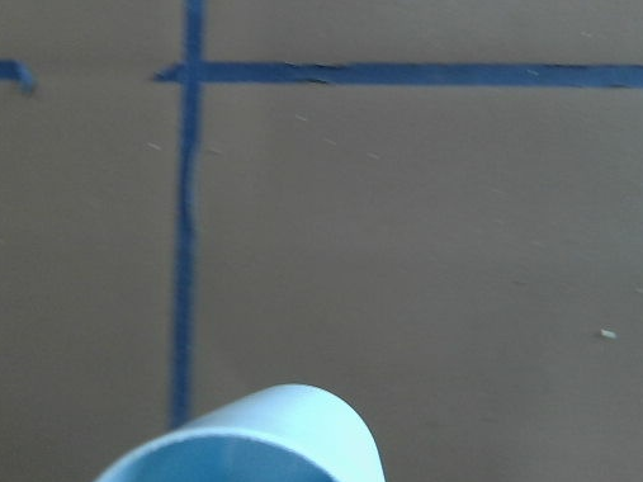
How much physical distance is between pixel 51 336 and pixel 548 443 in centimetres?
24.7

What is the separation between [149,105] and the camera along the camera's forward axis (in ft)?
0.961

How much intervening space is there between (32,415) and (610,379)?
28.3cm

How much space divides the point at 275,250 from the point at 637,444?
0.608ft

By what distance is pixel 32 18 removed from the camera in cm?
30.2

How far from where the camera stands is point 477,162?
0.880 feet

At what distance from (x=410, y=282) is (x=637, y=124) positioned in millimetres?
124

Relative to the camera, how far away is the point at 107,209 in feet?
0.977

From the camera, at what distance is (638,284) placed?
258 millimetres

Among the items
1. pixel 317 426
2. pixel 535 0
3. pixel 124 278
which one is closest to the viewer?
pixel 317 426

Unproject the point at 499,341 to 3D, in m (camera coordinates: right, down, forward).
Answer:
(0.081, 0.046, 0.268)

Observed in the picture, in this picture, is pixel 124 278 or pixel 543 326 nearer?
pixel 543 326

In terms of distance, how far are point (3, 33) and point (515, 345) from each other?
301 millimetres

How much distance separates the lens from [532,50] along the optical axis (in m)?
0.262

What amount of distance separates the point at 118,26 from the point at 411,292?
19.7cm

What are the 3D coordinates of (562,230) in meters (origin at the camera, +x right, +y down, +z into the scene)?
(0.109, -0.005, 0.263)

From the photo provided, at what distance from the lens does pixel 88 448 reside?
0.994 feet

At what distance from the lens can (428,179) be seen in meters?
0.272

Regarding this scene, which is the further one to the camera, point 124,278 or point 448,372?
point 124,278

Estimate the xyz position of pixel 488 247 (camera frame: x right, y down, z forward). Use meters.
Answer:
(0.077, 0.003, 0.268)

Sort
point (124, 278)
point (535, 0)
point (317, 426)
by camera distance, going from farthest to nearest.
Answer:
1. point (124, 278)
2. point (535, 0)
3. point (317, 426)

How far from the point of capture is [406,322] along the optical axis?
0.902ft
